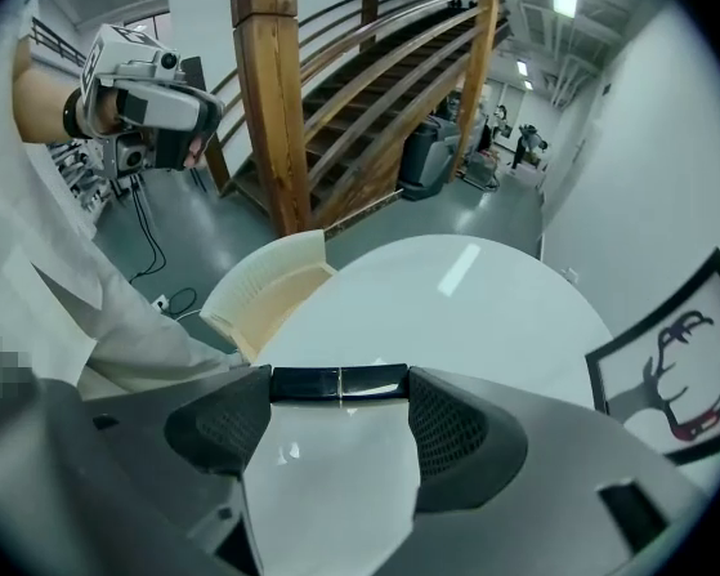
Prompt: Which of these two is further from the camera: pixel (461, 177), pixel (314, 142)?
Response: pixel (461, 177)

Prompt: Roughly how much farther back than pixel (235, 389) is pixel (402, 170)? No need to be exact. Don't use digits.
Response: one thousand four hundred eighty-five millimetres

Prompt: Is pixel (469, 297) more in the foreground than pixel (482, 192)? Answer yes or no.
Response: yes

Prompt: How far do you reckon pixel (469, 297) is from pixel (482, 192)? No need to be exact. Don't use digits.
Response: two thousand six hundred forty-eight millimetres

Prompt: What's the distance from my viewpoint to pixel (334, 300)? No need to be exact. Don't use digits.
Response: one hundred ninety millimetres

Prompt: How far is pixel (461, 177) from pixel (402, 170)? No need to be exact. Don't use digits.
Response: one thousand two hundred twelve millimetres

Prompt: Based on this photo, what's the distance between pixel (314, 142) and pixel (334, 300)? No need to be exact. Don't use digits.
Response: one thousand four hundred forty-five millimetres

